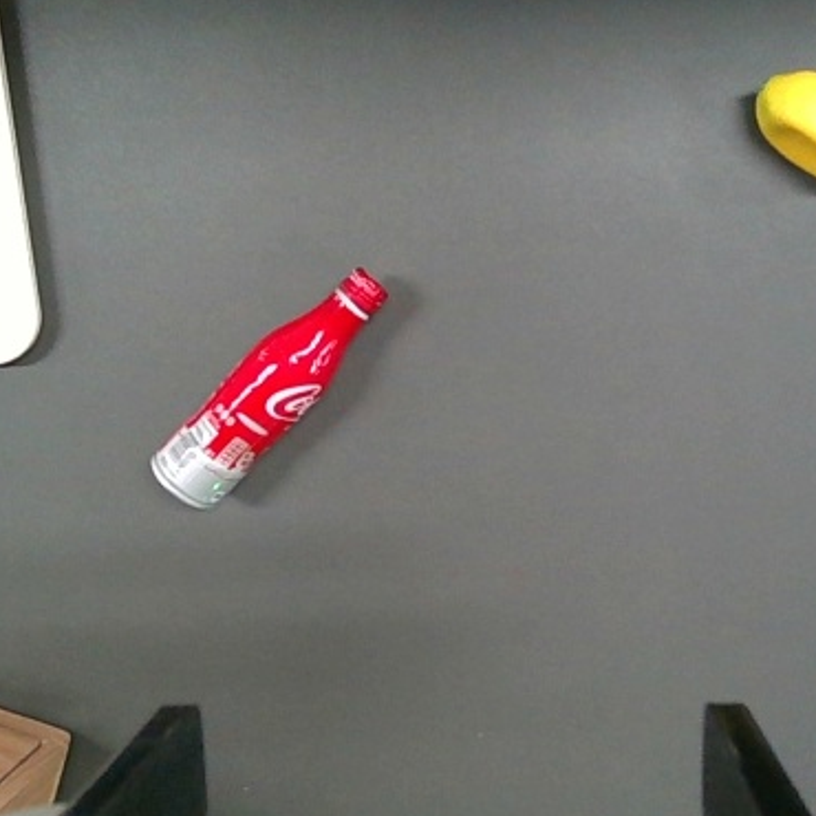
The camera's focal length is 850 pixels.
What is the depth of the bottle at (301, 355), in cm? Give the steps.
Actual size ≈ 18.5 cm
Edges: (175, 494), (371, 279)
Size in the image = sqrt((371 - 175)^2 + (494 - 279)^2) = 291 px
Depth = focal length * actual size / size in the image = 850 * 18.5 / 291 = 54.0 cm
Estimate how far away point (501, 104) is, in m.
0.55
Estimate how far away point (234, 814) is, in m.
0.62
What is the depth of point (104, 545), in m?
0.60
